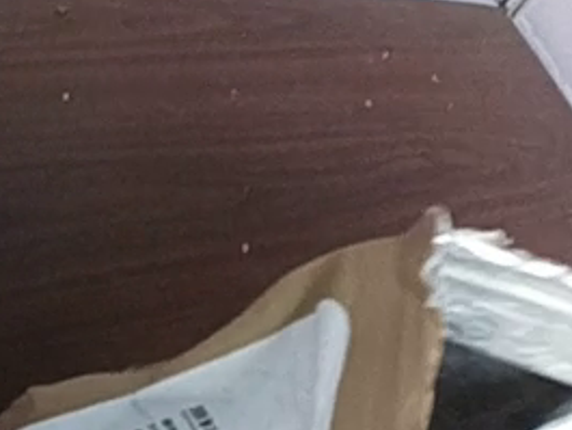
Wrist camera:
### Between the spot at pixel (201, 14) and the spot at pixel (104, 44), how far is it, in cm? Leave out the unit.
11.1

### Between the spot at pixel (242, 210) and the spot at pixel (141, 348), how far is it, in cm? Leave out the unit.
14.2

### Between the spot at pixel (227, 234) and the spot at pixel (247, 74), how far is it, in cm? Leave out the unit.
17.4

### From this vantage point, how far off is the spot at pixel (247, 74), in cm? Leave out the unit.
62.8

